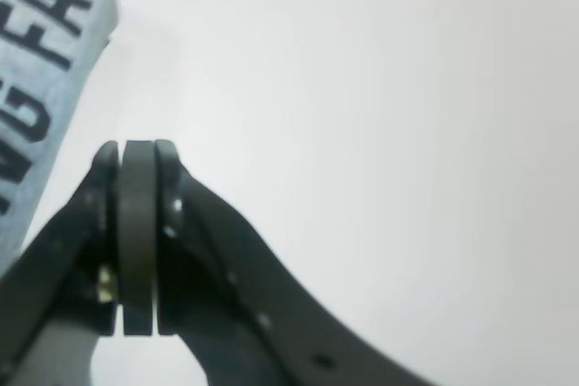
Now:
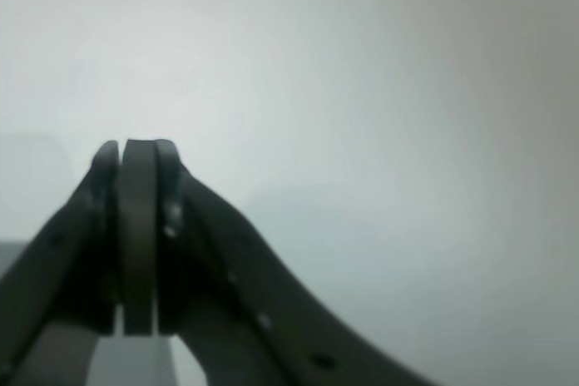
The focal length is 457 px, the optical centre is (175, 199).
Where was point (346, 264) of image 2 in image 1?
out of view
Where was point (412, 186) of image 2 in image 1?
hidden
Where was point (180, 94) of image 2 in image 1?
hidden
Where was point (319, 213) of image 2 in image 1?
hidden
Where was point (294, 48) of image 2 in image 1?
hidden
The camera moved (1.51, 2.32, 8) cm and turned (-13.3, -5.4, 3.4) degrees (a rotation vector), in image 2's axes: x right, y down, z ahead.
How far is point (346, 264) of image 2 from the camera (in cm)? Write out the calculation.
In image 1: out of view, so can't triangulate
Depth by eye: about 15.3 cm
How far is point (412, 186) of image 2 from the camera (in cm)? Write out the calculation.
In image 1: hidden, so can't triangulate
Depth by eye: about 15.3 cm
